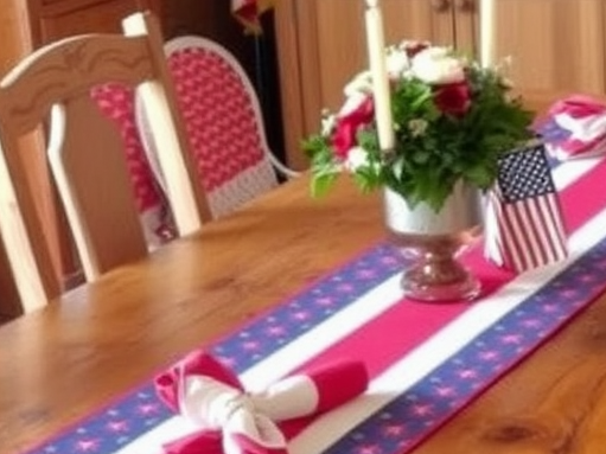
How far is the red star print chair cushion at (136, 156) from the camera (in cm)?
360.9
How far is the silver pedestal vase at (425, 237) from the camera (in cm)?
216.2
